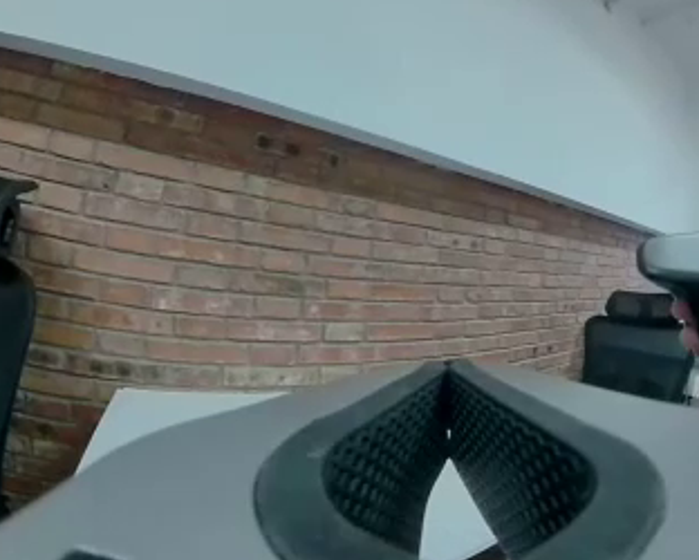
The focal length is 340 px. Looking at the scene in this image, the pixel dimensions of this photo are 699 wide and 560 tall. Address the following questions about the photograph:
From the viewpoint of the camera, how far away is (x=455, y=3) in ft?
2.69

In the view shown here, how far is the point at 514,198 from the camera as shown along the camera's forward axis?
1.16 metres

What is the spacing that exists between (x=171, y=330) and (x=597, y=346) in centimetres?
159.3

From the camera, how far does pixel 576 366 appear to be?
1408 millimetres

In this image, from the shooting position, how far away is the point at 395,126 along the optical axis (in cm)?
79.7

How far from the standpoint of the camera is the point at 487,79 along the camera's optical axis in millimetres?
901

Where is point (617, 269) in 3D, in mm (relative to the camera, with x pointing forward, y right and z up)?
(1540, 1496, -6)

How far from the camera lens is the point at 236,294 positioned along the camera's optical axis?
2.748ft

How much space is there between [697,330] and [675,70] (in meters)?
3.70

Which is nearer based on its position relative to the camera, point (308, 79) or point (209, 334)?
point (308, 79)

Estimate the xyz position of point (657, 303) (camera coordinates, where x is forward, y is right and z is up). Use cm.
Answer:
(111.4, 132.5, -17.6)

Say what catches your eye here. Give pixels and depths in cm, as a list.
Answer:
- table (169,415): 68.7 cm

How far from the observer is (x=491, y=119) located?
0.92m

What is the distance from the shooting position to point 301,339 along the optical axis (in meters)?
0.91

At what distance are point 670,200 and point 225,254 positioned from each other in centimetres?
268.5

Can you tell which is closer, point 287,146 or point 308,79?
point 308,79

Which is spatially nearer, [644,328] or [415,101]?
[415,101]

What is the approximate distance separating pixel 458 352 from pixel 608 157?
3.958 ft
